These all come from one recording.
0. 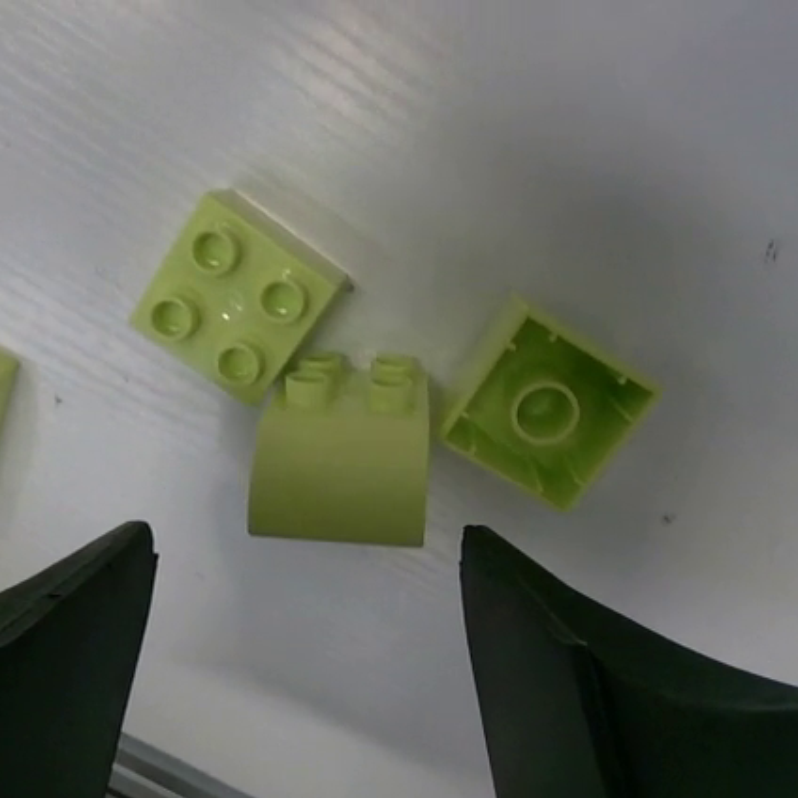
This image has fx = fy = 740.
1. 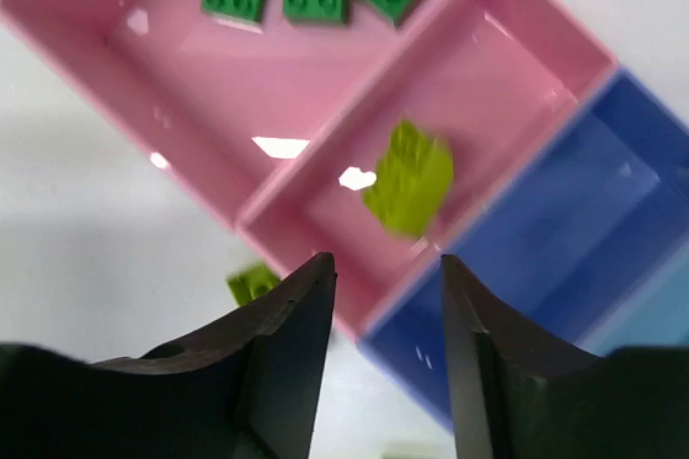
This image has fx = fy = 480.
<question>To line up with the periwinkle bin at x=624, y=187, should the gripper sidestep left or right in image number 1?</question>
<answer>right</answer>
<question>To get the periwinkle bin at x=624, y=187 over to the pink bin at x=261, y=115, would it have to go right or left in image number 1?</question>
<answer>left</answer>
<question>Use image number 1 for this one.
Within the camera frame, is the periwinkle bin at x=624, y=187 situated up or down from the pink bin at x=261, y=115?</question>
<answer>down</answer>
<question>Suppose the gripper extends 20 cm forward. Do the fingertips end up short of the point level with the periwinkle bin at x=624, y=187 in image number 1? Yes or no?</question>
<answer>No</answer>
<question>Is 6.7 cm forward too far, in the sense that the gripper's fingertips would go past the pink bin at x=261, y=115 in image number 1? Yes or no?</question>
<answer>No</answer>
